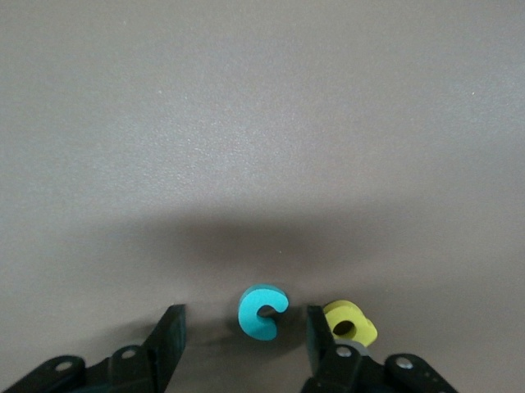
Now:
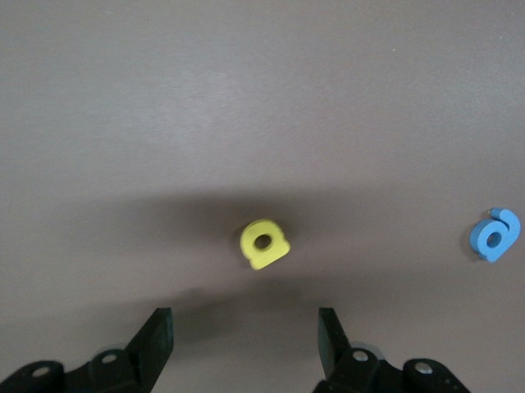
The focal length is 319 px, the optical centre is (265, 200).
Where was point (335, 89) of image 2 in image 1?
[410, 146]
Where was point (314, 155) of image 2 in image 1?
[394, 223]
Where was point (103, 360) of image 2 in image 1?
on the gripper
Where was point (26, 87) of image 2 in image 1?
[68, 184]
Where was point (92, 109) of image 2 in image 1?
[140, 200]
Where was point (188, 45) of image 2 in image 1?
[242, 117]
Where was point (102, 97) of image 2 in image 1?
[151, 186]
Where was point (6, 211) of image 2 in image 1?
[50, 327]
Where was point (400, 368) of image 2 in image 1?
on the gripper
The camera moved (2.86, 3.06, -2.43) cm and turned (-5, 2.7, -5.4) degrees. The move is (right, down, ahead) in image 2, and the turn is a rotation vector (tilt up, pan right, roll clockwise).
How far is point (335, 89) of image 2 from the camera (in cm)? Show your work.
Match in image 1: (410, 146)
Lens distortion: small
Without the rotation = (410, 146) rotated by (5, -2.7, 5.4) degrees = (400, 132)
Disparity in x = 400 - 335 = 65 px
Pixels from centre = 400 - 265 = 135 px
Depth = (focal length * move right - pixels from centre * move ahead) / disparity = (319 * 2.86 - 135 * (-2.43)) / 65 = (912.34 - (-328.05)) / 65 = 1240.39 / 65 = 19.1 cm
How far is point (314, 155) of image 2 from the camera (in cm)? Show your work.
Match in image 1: (394, 223)
Lens distortion: small
Without the rotation = (394, 223) rotated by (5, -2.7, 5.4) degrees = (375, 206)
Disparity in x = 375 - 314 = 61 px
Pixels from centre = 375 - 265 = 110 px
Depth = (focal length * move right - pixels from centre * move ahead) / disparity = (319 * 2.86 - 110 * (-2.43)) / 61 = (912.34 - (-267.3)) / 61 = 1179.64 / 61 = 19.3 cm
